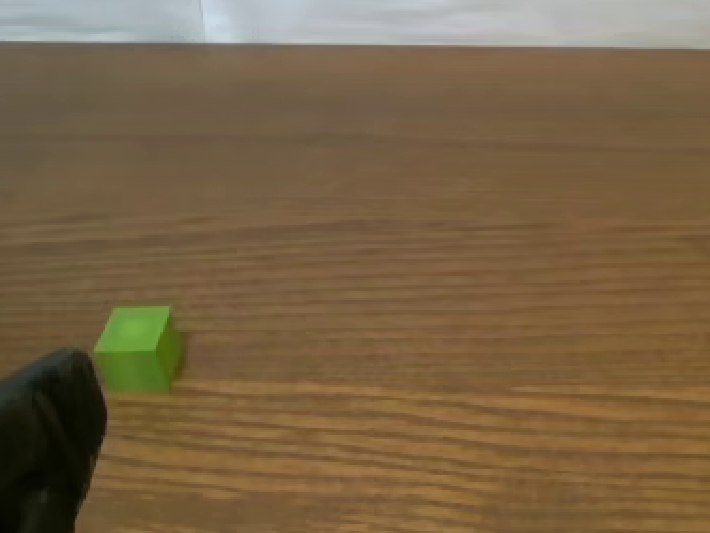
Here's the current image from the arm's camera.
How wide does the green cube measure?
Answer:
Maybe 3.5 cm.
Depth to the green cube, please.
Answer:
Around 29.6 cm.
